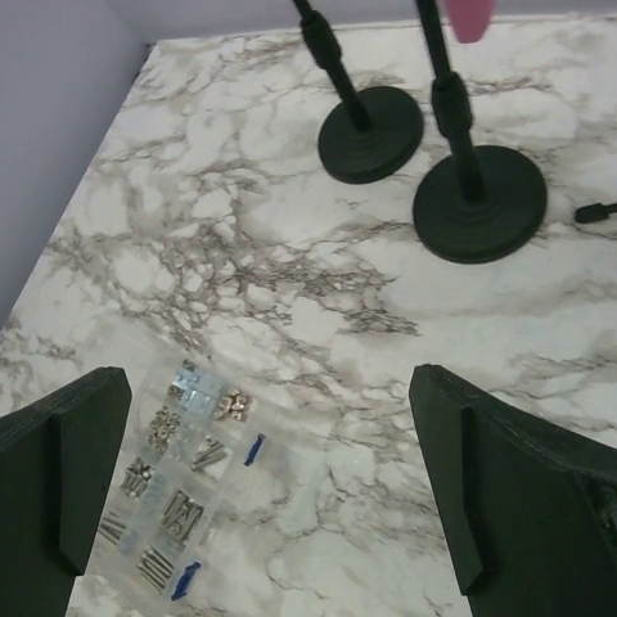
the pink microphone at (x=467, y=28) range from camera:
228 millimetres.
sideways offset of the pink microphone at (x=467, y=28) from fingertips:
Right by 89 millimetres.
